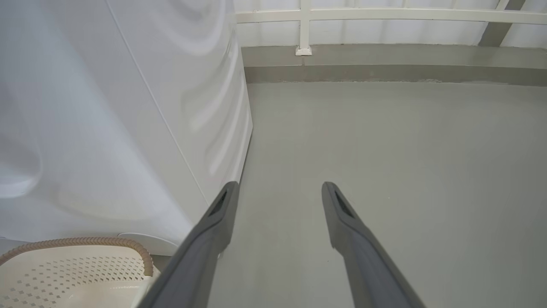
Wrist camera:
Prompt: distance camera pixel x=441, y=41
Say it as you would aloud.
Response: Nine hundred eighteen millimetres.

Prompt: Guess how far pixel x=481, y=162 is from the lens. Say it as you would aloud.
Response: Five hundred twenty-one millimetres.

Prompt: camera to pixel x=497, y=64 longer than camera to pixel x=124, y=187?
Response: Yes.

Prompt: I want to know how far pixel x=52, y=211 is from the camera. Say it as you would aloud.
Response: Three hundred two millimetres.

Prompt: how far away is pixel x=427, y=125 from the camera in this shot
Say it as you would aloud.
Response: Six hundred thirty millimetres.

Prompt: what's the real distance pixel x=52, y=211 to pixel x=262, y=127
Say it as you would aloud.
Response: Five hundred twelve millimetres.

